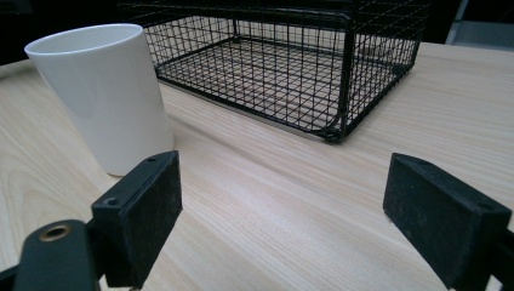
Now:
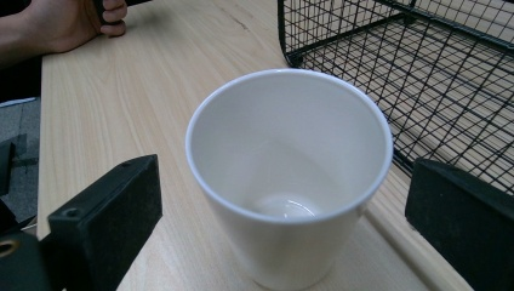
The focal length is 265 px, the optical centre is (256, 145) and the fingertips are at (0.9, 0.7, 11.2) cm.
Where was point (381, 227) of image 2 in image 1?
[209, 134]
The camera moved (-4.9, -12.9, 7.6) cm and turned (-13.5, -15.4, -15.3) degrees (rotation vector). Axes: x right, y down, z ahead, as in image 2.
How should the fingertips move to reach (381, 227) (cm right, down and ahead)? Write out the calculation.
In image 1: (209, 134)
Lens distortion: small
Corrected for the turn = (209, 134) rotated by (13.5, 15.4, 15.3) degrees = (293, 67)
Disparity in y = 67 - 227 = -160 px
Pixels from centre = 67 - 145 = -78 px
Depth = (focal length * move down - pixels from centre * move ahead) / disparity = (265 * (-12.9) - (-78) * 7.6) / (-160) = (-3418.5 - (-592.8)) / (-160) = -2825.7 / (-160) = 17.7 cm
Right of the camera = (x - centre x) * depth / focal length = (381 - 256) * 17.7 / 265 = 8.3 cm
Down from the camera = (y - centre y) * depth / focal length = (227 - 145) * 17.7 / 265 = 5.5 cm
Offset = (right, down, depth) - fingertips = (8.3, 5.5, 17.7) - (0.9, 0.7, 11.2) = (7.4, 4.8, 6.5) cm
Would closing now pinch that exact spot? no
